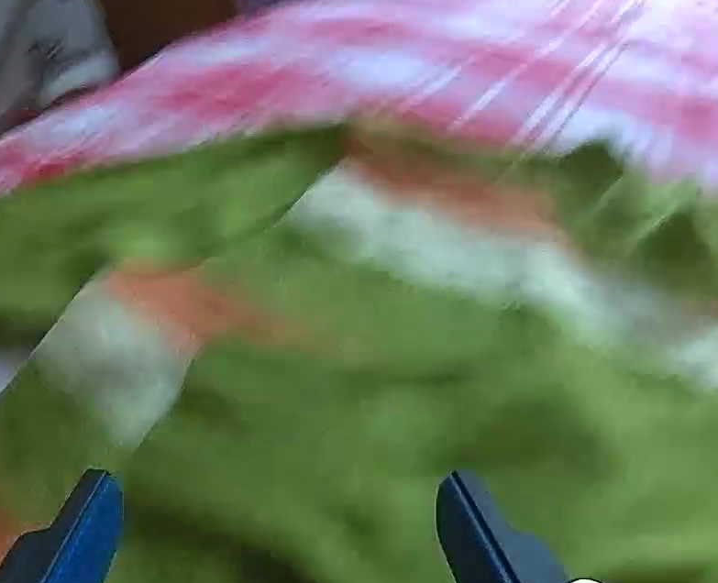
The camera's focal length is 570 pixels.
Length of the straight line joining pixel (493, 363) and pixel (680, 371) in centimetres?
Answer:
roughly 8.1 centimetres
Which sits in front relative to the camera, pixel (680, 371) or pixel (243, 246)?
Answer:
pixel (680, 371)
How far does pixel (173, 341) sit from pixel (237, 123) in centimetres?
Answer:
roughly 20.5 centimetres
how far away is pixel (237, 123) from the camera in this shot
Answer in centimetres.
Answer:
roughly 35.2 centimetres
